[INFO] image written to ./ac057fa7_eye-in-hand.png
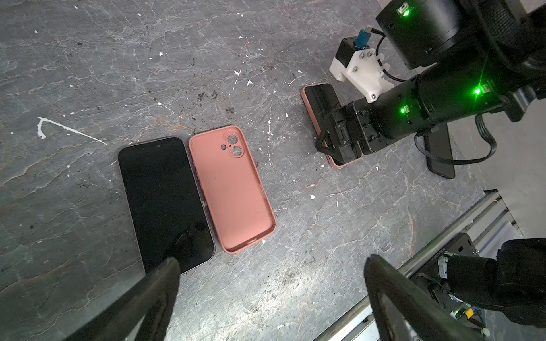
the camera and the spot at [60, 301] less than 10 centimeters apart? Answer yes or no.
No.
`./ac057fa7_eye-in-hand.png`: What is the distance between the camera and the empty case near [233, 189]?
25.7 centimeters.
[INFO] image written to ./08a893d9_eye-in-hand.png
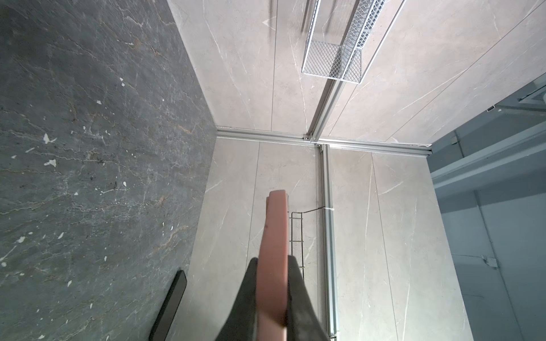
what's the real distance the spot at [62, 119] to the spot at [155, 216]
24.6 centimeters.
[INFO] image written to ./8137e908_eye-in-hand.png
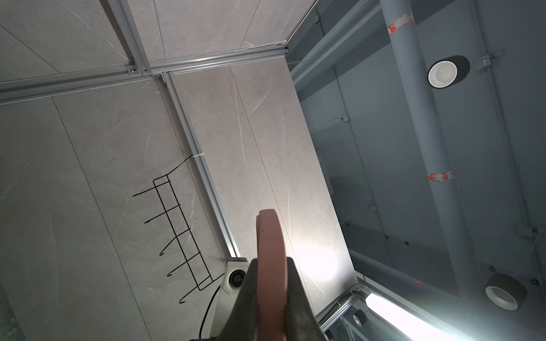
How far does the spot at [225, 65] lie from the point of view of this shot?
71.1 centimeters.
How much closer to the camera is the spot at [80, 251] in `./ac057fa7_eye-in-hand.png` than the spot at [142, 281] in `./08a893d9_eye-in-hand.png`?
19.0 centimeters.
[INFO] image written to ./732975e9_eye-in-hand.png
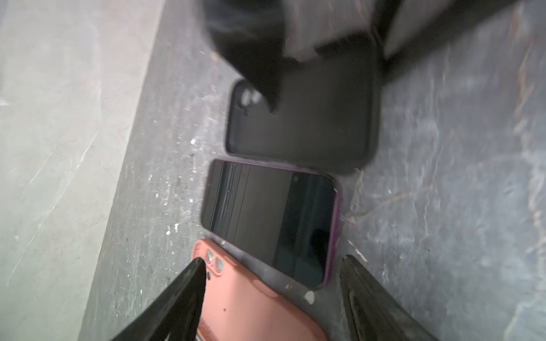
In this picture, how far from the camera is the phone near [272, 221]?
15.8 centimeters.
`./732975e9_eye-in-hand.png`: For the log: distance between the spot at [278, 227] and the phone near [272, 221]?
0.8 centimeters.
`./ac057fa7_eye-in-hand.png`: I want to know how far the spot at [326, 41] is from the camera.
42.9 centimeters.
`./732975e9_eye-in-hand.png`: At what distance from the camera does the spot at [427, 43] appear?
11.0 centimeters.
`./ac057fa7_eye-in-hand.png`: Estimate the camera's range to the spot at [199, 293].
21.1 centimeters.
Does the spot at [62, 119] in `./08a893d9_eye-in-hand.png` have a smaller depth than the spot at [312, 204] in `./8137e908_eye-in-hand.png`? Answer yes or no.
Yes.
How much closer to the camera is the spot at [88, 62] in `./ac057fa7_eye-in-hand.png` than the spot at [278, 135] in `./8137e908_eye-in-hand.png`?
53.9 centimeters.
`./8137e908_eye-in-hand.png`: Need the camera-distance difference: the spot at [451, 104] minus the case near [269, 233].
189.7 centimeters.
